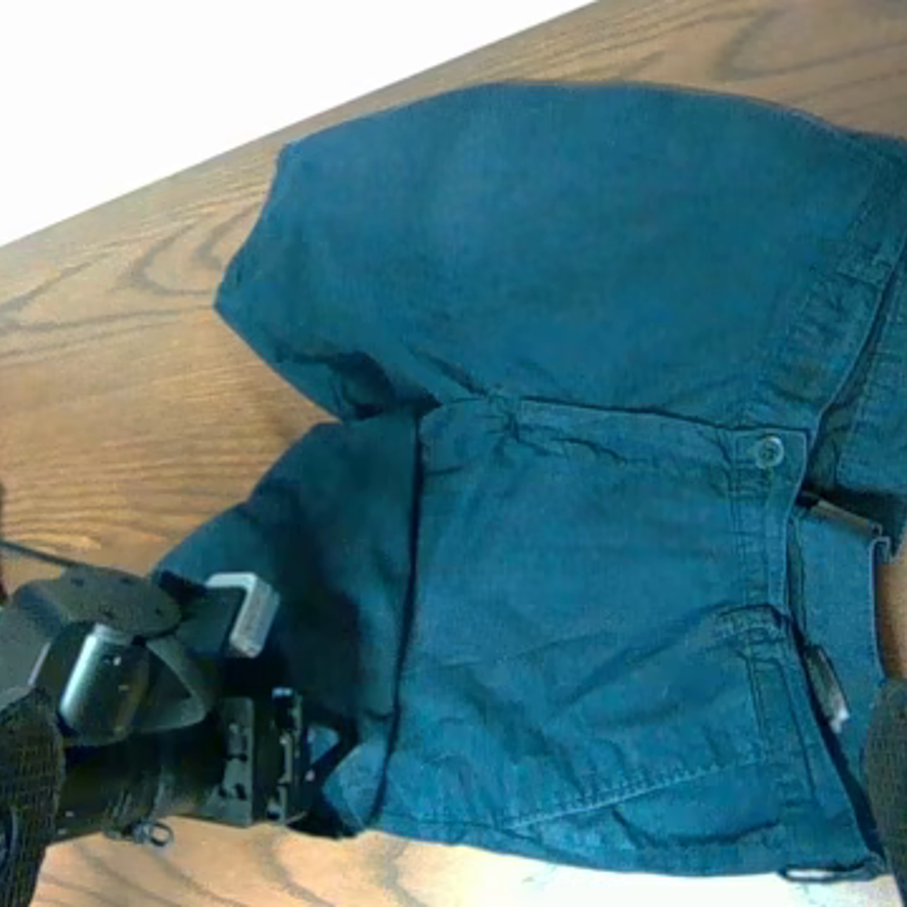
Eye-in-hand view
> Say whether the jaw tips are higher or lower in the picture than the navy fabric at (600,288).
lower
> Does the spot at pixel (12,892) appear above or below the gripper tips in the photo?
below
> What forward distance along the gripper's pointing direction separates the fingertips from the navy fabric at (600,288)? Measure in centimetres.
43.6 cm
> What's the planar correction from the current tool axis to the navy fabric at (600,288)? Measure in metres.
right: 0.087 m; down: 0.050 m
